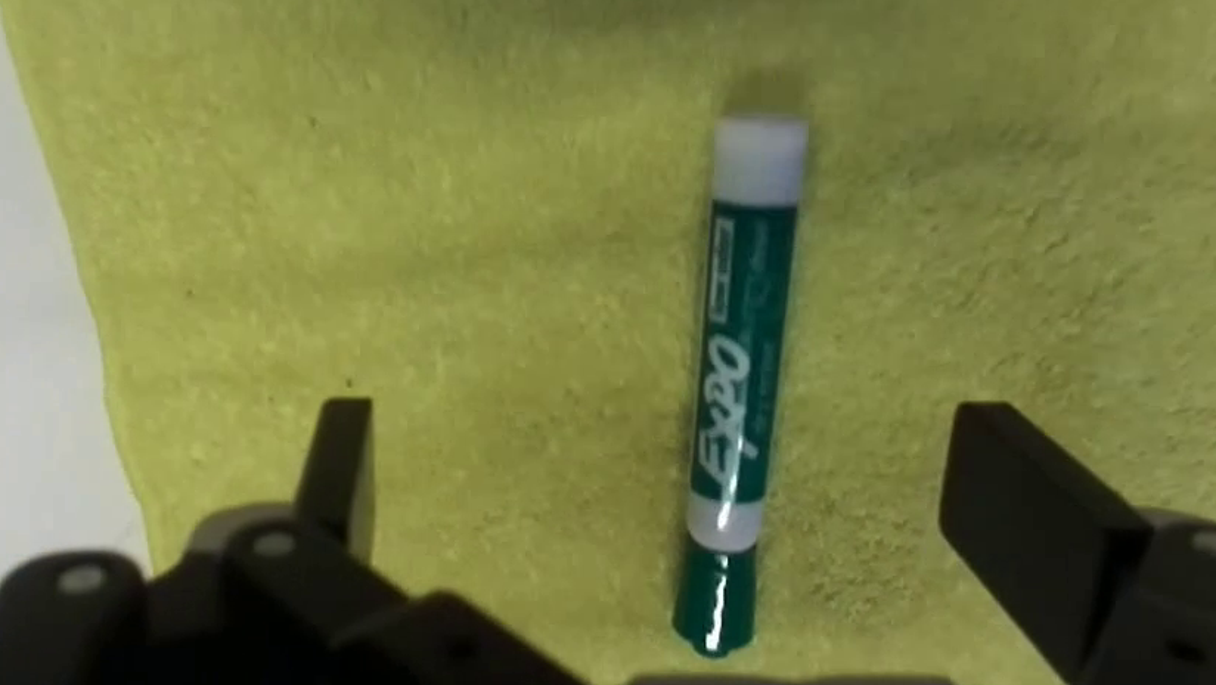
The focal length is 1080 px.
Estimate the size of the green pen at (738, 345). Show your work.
True span ≈ 12.8 cm
Edges: (706, 656), (763, 116)
Span in the image = √((763 − 706)² + (656 − 116)²) = 543 px
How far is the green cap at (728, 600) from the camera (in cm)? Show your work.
True span ≈ 1.8 cm
Edges: (679, 593), (755, 605)
Span in the image = √((755 − 679)² + (605 − 593)²) = 77 px
Distance = focal length × true span ÷ span in the image = 1080 × 1.8 ÷ 77 = 25.2 cm
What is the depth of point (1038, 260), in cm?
22.9
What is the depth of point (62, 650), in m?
0.096
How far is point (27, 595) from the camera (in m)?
0.104
